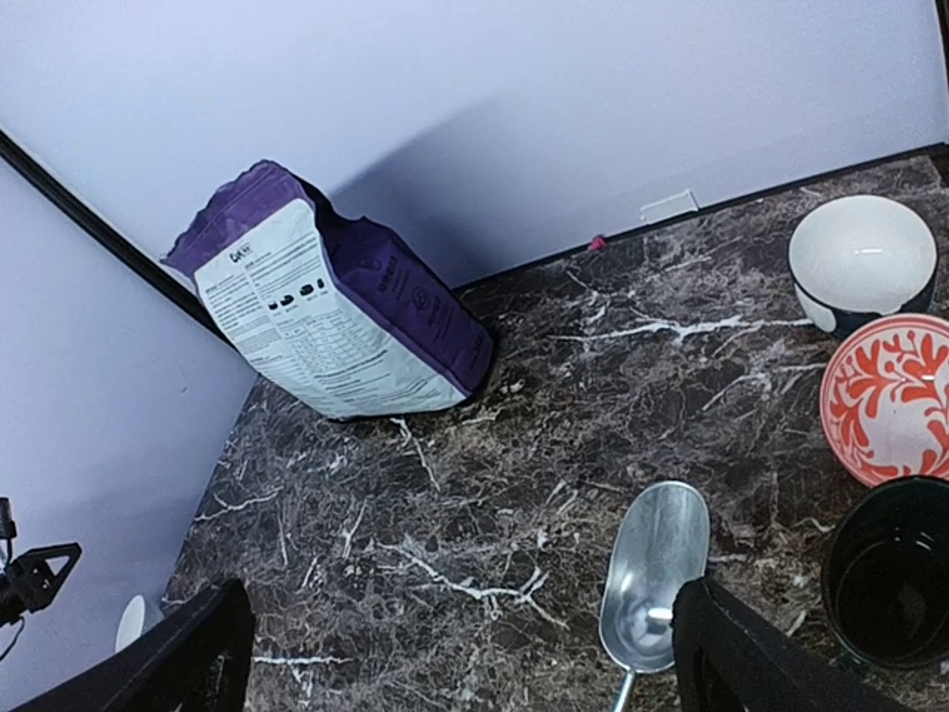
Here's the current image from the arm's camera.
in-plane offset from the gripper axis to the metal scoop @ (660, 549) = Right: 11.4 cm, then down: 12.7 cm.
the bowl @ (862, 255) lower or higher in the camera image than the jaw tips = Higher.
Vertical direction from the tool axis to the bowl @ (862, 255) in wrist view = Up.
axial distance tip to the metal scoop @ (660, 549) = 12.9 cm.
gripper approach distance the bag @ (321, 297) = 35.2 cm.
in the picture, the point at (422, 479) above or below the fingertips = Above.
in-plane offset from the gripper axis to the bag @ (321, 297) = Left: 12.5 cm, then down: 5.2 cm.
